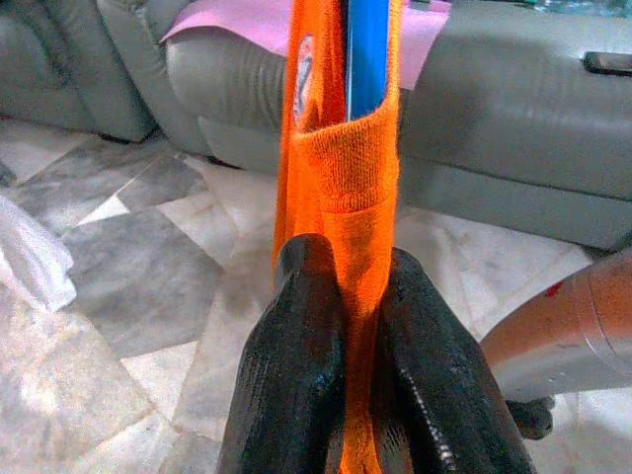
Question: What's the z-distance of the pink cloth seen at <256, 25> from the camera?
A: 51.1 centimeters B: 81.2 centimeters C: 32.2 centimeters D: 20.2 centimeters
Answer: B

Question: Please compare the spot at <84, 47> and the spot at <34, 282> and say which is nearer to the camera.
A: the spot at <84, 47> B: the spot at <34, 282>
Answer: B

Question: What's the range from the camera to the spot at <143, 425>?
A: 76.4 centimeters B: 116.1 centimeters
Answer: A

